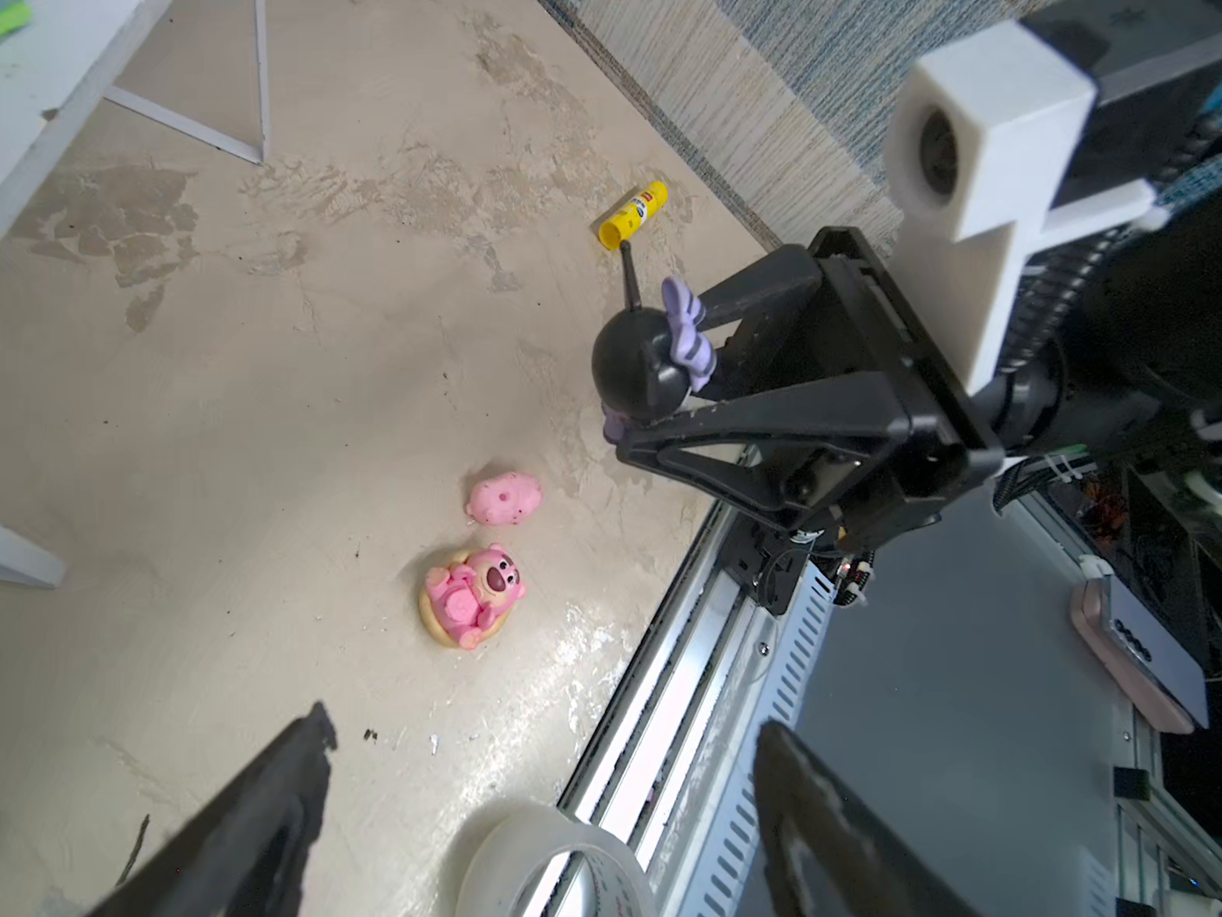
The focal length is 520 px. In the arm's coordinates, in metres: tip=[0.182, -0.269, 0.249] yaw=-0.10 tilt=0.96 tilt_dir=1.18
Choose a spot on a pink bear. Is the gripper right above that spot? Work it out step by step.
Pink bear: at (476, 589)
Spot straight below the gripper: (375, 726)
Gap right in the image ≈ 0.044 m
Gap up in the image ≈ 0.068 m
Image right, in the arm's axes = (cos(yaw), sin(yaw)) = (cos(-0.10), sin(-0.10)) = (0.995, -0.100)
Image up, in the arm's axes = (-sin(yaw), cos(yaw)) = (0.100, 0.995)
Move = gap right × image right + gap up × image up = 0.044 × (0.995, -0.100) + 0.068 × (0.100, 0.995) = (0.051, 0.063) m
Target = tip + move = (0.182, -0.269) + (0.051, 0.063) = (0.233, -0.206) m
Length of the move = √(0.051² + 0.063²) = 0.081 m
Lined up (within 0.02 m)? 0.081 ≥ 0.02, so no
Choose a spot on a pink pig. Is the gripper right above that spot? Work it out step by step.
Pink pig: at (502, 501)
Spot straight below the gripper: (375, 726)
Gap right in the image ≈ 0.061 m
Gap up in the image ≈ 0.123 m
Image right, in the arm's axes = (cos(yaw), sin(yaw)) = (cos(-0.10), sin(-0.10)) = (0.995, -0.100)
Image up, in the arm's axes = (-sin(yaw), cos(yaw)) = (0.100, 0.995)
Move = gap right × image right + gap up × image up = 0.061 × (0.995, -0.100) + 0.123 × (0.100, 0.995) = (0.073, 0.116) m
Target = tip + move = (0.182, -0.269) + (0.073, 0.116) = (0.255, -0.153) m
Length of the move = √(0.073² + 0.116²) = 0.137 m
Lined up (within 0.02 m)? 0.137 ≥ 0.02, so no
